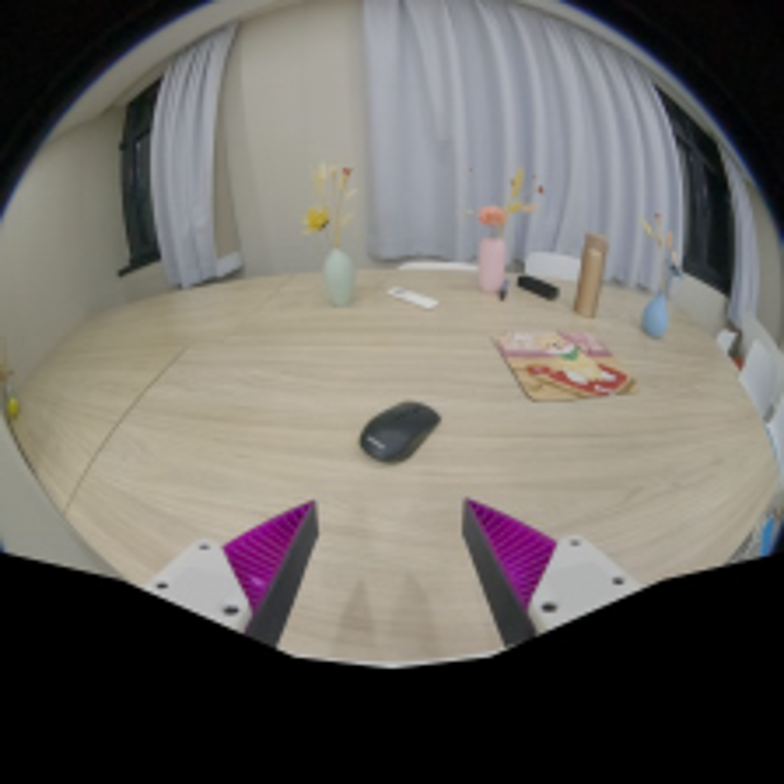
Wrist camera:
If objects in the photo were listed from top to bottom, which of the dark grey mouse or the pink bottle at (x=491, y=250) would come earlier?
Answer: the pink bottle
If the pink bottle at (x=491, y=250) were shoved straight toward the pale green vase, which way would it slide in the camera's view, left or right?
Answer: left
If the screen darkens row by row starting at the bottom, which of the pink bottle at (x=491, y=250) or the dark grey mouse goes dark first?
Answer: the dark grey mouse
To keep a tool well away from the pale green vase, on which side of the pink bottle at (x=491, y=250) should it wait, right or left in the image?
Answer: right
